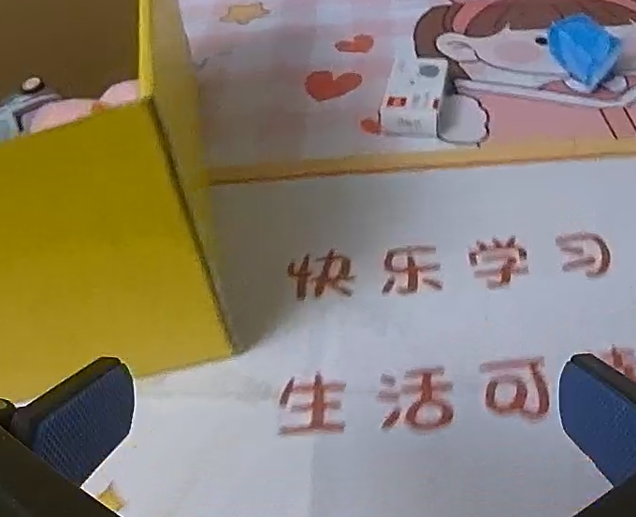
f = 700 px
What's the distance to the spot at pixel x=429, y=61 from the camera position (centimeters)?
I'd estimate 38.1 centimeters.
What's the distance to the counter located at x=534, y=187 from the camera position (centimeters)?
I'd estimate 32.0 centimeters.
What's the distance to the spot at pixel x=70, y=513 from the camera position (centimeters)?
I'd estimate 7.2 centimeters.
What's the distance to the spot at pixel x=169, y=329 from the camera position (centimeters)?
I'd estimate 25.5 centimeters.
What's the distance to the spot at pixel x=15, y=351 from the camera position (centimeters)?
I'd estimate 24.5 centimeters.
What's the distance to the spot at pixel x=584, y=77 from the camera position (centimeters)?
I'd estimate 37.2 centimeters.
